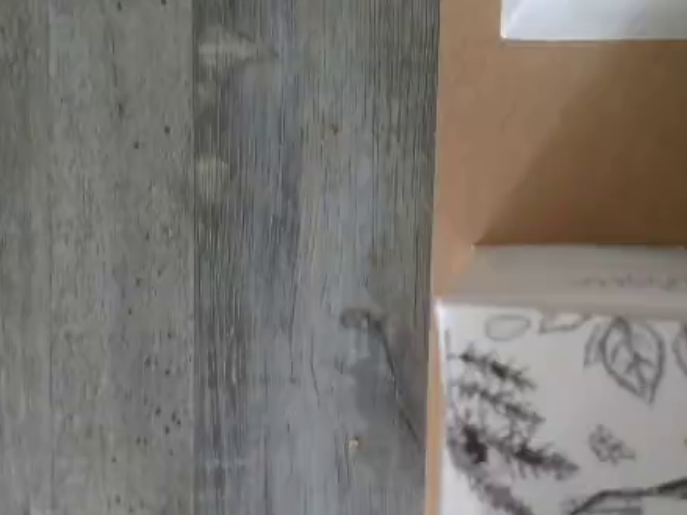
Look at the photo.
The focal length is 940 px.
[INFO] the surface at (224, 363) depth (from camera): 377 mm.
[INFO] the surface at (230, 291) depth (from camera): 375 mm.
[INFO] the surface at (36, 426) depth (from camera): 384 mm.
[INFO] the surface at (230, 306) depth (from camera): 375 mm.
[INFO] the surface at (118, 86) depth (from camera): 371 mm.
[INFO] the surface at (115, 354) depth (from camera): 379 mm.
